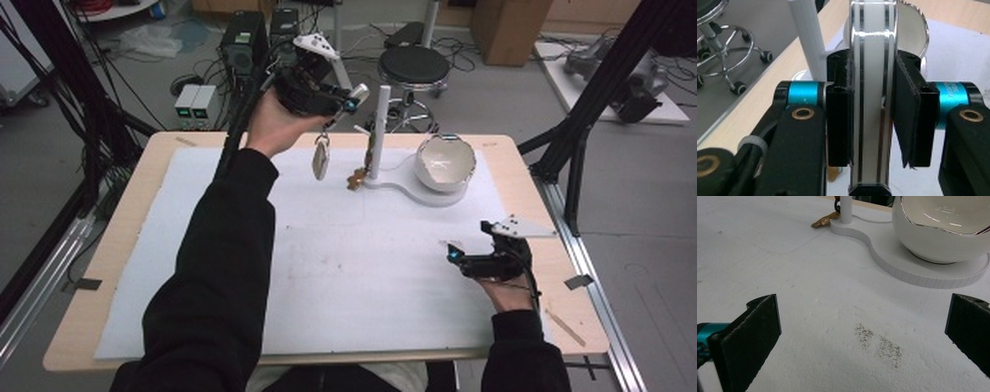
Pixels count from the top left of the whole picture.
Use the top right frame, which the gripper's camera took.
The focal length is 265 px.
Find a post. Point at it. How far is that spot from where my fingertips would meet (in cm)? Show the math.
Where the fingertips would meet: pixel (867, 77), depth ≈ 11.4 cm
Post: pixel (806, 28), depth ≈ 21.3 cm
Ahead = object depth - fingertip depth = 21.3 - 11.4 = 9.9 cm
Right of the fingertips ≈ -4.1 cm
Down from the fingertips ≈ -3.2 cm
Straight-line distance = √(ahead² + right² + down²) = √(9.9² + (-4.1)² + (-3.2)²) = 11.2 cm
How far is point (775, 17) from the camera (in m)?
1.563
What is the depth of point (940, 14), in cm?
57.1
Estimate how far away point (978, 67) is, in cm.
45.2
